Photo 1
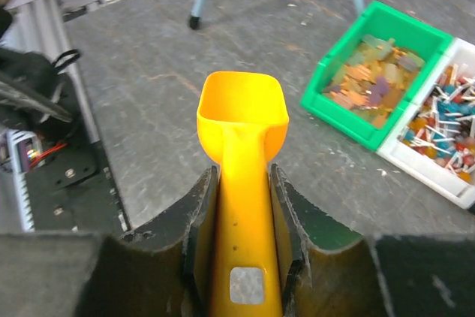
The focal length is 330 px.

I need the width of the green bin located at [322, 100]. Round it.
5 inches
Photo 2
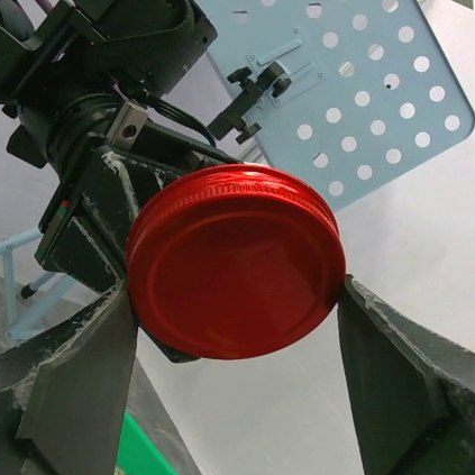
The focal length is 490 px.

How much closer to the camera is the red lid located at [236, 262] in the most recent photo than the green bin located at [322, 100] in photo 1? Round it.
12 inches
